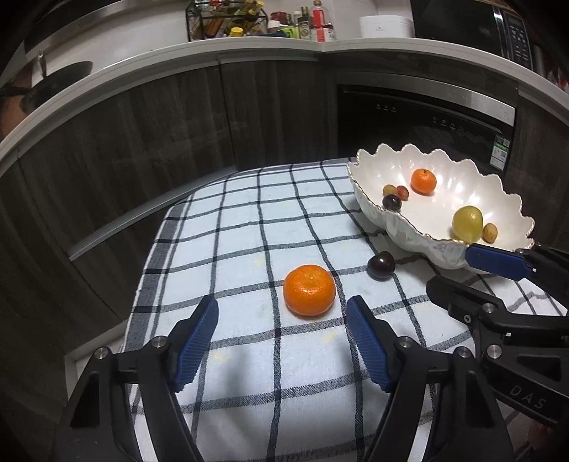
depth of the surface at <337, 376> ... 5.4 inches.
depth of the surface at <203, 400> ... 4.9 inches.
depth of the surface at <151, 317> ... 7.2 inches.
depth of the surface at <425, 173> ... 11.3 inches.
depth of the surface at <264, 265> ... 9.1 inches.
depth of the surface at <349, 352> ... 5.9 inches.
